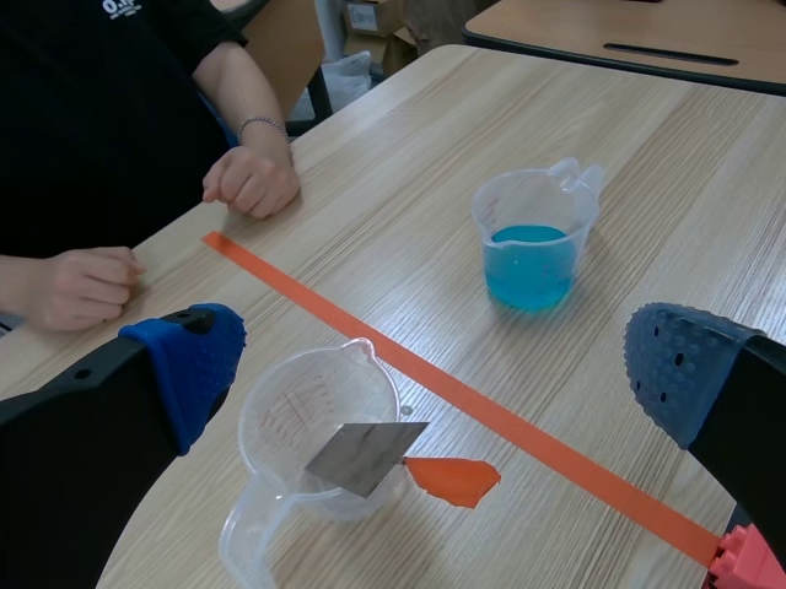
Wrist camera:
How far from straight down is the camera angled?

around 43°

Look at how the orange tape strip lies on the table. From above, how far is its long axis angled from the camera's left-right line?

around 41°

